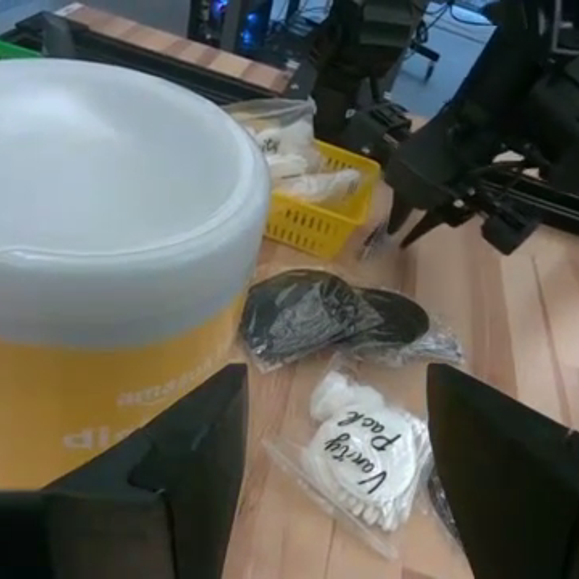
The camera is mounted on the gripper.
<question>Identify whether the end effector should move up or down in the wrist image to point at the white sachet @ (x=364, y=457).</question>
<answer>down</answer>
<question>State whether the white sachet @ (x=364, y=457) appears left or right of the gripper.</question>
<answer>right</answer>
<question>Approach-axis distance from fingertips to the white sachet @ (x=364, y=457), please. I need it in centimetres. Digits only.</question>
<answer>16.3</answer>
